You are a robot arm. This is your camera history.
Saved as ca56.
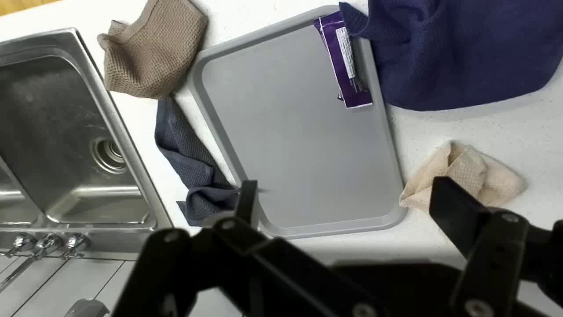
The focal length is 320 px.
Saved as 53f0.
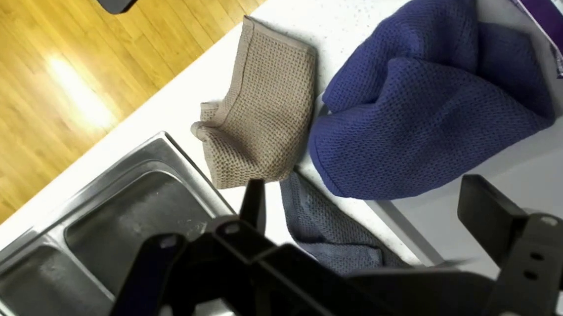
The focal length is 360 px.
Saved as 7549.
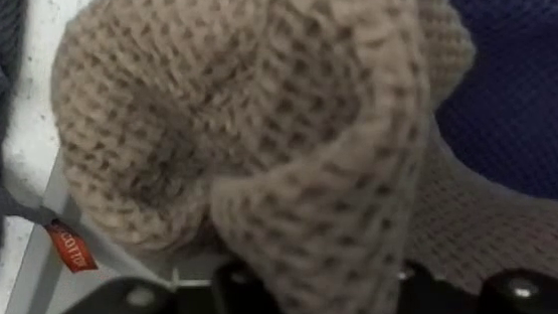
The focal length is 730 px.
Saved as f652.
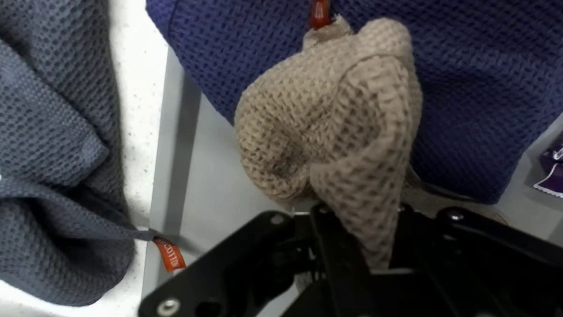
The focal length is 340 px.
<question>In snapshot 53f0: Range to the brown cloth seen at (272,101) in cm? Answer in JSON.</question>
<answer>{"estimate_cm": 42.2}</answer>
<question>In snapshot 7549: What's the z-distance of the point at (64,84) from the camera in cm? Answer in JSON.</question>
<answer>{"estimate_cm": 13.6}</answer>
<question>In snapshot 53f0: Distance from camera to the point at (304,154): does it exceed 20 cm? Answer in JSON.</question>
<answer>{"estimate": true}</answer>
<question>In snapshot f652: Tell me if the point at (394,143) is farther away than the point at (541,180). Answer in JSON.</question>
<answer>{"estimate": false}</answer>
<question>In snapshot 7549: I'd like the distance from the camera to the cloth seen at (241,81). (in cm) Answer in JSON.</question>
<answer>{"estimate_cm": 12.1}</answer>
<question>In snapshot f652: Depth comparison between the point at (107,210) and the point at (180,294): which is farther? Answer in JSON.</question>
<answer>{"estimate": "point at (107,210)"}</answer>
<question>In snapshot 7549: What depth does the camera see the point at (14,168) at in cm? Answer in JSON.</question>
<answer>{"estimate_cm": 35.1}</answer>
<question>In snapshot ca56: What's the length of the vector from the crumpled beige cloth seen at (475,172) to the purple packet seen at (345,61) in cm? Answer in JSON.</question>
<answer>{"estimate_cm": 26.6}</answer>
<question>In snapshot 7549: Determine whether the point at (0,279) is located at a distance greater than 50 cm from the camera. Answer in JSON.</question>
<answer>{"estimate": false}</answer>
